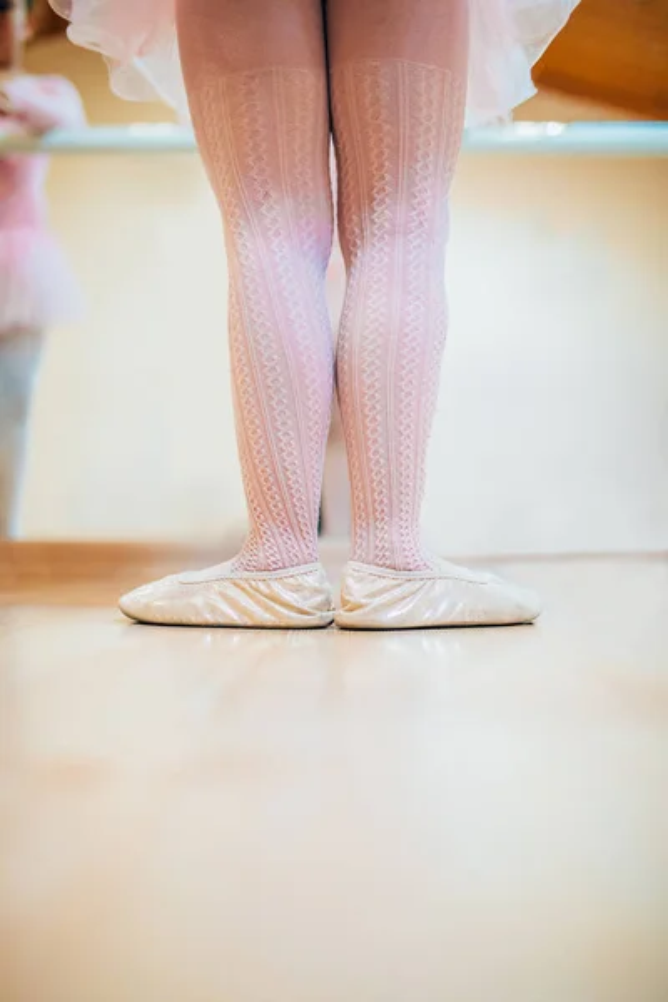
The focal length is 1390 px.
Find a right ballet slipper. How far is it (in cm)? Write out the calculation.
Pixel: (430, 598)
Opposite edges: (341, 597), (540, 603)
Size in pixels = sqrt((540 - 341)^2 + (603 - 597)^2) = 199 px
Physical size: about 17.1 cm
Distance from the camera = focal length * physical size / size in pixels = 1390 * 17.1 / 199 = 119.4 cm
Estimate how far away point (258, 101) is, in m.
1.16
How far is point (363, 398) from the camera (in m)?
1.19
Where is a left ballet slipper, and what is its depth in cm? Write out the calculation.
Pixel: (236, 598)
Opposite edges: (119, 602), (331, 597)
Size in pixels = sqrt((331 - 119)^2 + (602 - 597)^2) = 212 px
Physical size: about 18.5 cm
Distance from the camera = focal length * physical size / size in pixels = 1390 * 18.5 / 212 = 121.3 cm
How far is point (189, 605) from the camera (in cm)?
121.4
